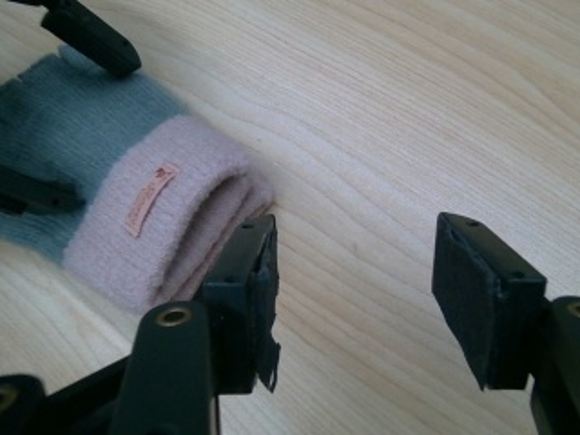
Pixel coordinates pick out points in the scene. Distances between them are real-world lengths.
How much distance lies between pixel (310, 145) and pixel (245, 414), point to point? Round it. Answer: 13 cm
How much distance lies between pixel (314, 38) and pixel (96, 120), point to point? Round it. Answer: 12 cm
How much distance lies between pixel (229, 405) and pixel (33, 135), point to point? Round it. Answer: 16 cm
